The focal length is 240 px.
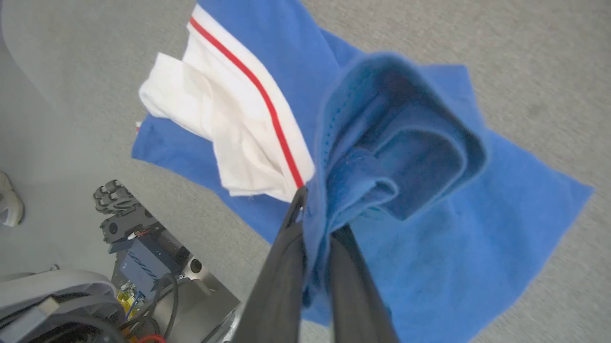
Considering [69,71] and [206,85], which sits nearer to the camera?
[206,85]

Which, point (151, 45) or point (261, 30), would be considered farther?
point (151, 45)

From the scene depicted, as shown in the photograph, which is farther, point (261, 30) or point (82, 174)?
point (82, 174)

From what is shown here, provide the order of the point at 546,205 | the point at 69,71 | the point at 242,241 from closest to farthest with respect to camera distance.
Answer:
the point at 546,205
the point at 242,241
the point at 69,71

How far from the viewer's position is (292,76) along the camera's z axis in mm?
151

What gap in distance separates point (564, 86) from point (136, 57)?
32.5 cm

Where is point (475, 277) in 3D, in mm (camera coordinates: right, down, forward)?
(103, 66, 140)

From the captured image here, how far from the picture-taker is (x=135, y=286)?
1.488 ft

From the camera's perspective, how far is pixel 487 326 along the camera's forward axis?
0.141m

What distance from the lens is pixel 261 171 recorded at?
5.81 inches

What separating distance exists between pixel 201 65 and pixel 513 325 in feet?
0.864

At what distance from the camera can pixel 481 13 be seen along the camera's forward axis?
143 mm

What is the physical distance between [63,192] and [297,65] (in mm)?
1319

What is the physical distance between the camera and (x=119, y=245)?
450 millimetres

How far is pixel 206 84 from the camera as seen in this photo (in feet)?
0.523

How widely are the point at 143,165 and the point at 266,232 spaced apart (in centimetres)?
14.7

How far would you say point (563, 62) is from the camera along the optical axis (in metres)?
0.132

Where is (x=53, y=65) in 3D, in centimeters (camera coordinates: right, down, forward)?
(-28.9, -12.0, 25.3)

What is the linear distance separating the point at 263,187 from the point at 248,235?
68mm

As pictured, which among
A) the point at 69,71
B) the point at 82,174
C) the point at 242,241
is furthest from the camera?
the point at 82,174

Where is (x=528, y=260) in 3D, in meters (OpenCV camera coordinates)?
(0.131, 0.054, 0.134)

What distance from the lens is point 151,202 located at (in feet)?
0.758

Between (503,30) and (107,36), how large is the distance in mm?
332
